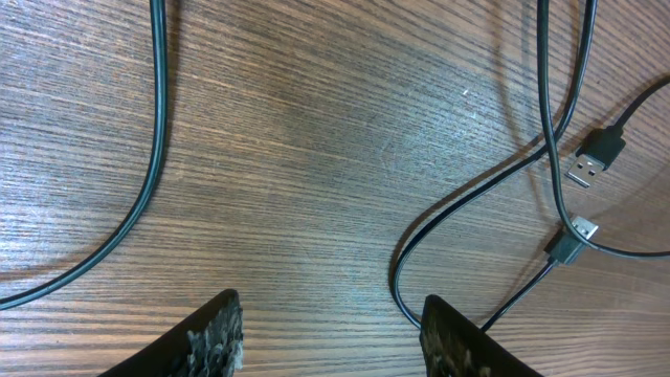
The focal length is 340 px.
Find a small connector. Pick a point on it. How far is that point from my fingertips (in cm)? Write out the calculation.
Where the fingertips would meet: pixel (332, 309), depth ~ 9.5 cm
Small connector: pixel (603, 145), depth ~ 17.0 cm
Forward = object depth - fingertip depth = 17.0 - 9.5 = 7.5 cm
Right of the fingertips ~ 13.6 cm
Down from the fingertips ~ -5.6 cm
Straight-line distance = sqrt(forward**2 + right**2 + down**2) = sqrt(7.5**2 + 13.6**2 + (-5.6)**2) = 16.5 cm
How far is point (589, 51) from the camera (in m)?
0.150
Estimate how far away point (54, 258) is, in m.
0.108
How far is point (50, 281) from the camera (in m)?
0.108
